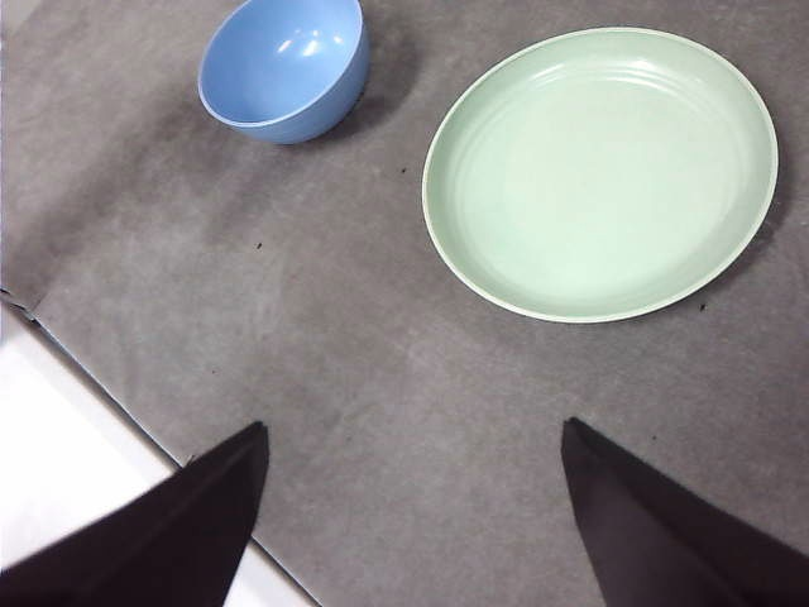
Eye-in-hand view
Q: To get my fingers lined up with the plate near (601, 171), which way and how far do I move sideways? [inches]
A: 4.6 inches right
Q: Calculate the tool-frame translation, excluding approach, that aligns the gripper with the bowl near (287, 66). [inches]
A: 4.2 inches left, then 3.2 inches up
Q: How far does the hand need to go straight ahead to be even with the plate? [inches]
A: 10.3 inches
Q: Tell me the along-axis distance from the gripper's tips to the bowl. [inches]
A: 16.4 inches
